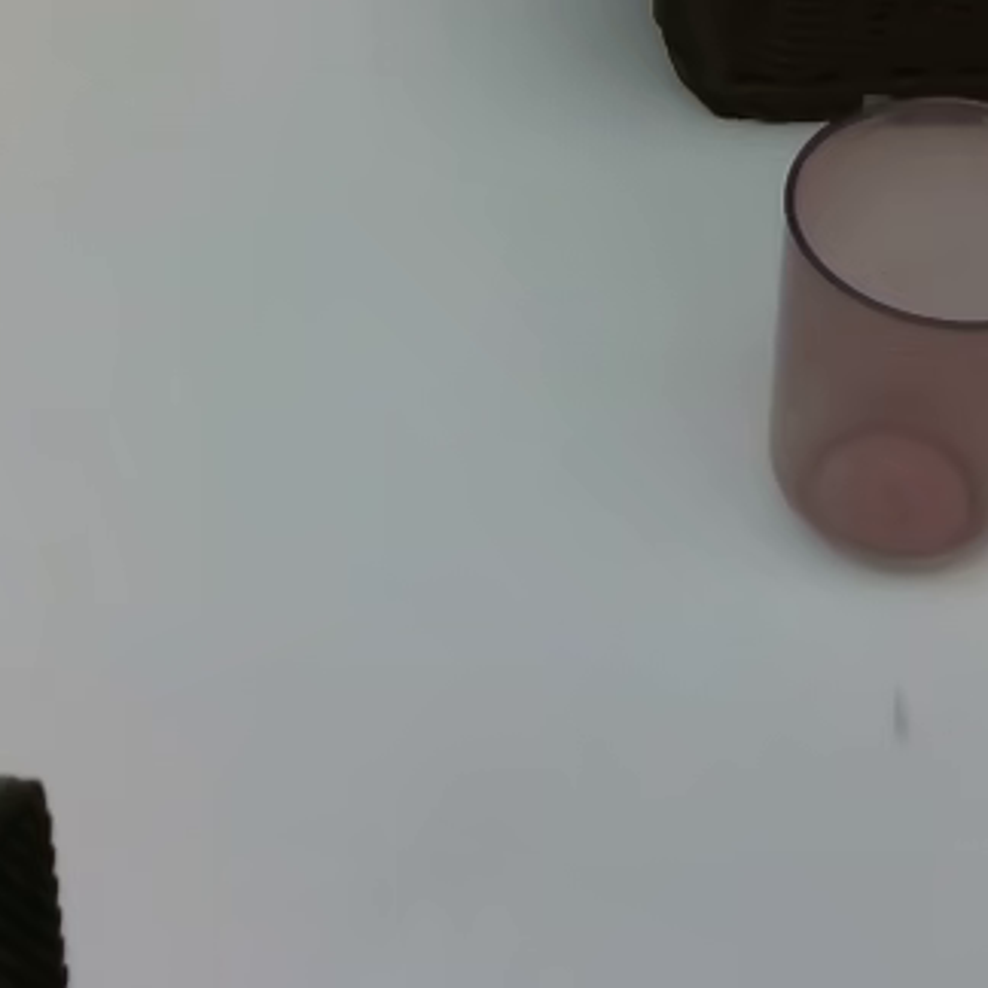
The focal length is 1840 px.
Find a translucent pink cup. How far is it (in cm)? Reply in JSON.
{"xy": [952, 224], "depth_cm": 40.6}
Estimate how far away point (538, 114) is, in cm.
53.9
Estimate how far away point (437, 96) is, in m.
0.544
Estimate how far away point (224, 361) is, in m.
0.479
